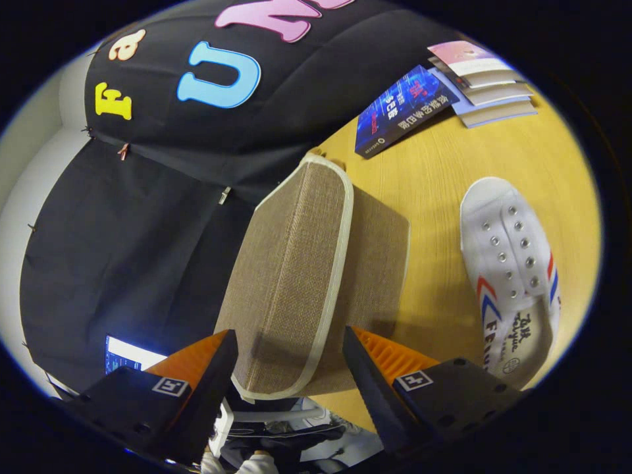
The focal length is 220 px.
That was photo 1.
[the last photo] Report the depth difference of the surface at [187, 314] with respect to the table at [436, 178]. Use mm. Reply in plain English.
By about 553 mm.
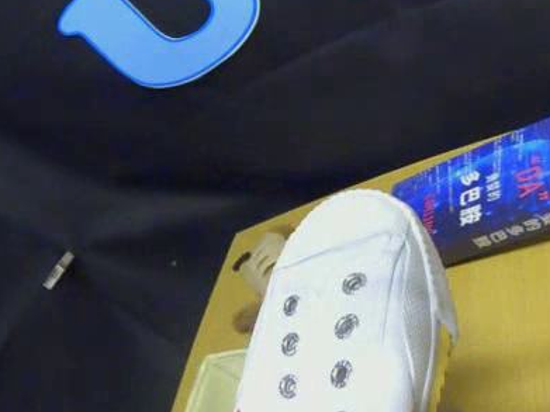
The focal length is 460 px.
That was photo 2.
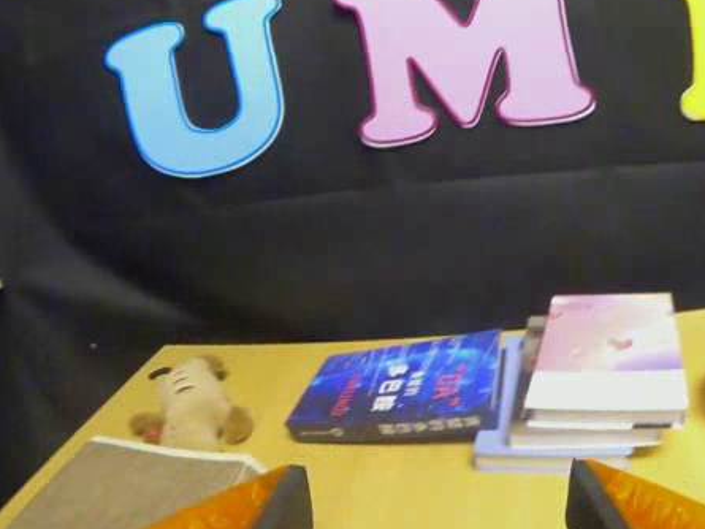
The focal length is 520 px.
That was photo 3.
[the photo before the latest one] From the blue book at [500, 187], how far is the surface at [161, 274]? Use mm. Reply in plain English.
Approximately 887 mm.
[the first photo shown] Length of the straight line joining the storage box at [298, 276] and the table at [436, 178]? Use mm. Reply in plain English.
Roughly 267 mm in a straight line.
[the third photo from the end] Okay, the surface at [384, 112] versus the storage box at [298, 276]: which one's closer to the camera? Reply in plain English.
That's the storage box at [298, 276].
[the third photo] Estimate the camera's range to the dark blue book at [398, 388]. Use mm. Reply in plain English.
Depth: 597 mm.
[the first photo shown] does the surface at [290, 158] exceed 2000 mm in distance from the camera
Nope.
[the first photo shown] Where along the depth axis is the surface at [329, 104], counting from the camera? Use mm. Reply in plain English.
Roughly 603 mm.
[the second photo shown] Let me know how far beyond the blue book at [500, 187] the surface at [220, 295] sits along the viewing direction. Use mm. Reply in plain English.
Something like 396 mm.
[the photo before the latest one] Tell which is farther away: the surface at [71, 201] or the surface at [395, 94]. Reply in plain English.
The surface at [71, 201] lies farther out.
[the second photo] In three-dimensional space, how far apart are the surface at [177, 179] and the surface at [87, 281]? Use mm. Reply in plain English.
About 403 mm apart.
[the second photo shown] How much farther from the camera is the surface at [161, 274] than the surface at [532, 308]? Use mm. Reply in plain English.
My estimate is 750 mm.
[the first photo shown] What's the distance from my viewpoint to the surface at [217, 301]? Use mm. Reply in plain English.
About 924 mm.
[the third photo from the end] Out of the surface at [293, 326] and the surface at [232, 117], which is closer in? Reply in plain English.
The surface at [293, 326] is nearer.
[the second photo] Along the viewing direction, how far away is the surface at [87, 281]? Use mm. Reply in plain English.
I'd say 1102 mm.
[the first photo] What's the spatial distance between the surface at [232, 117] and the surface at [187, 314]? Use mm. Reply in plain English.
Somewhere around 1031 mm.
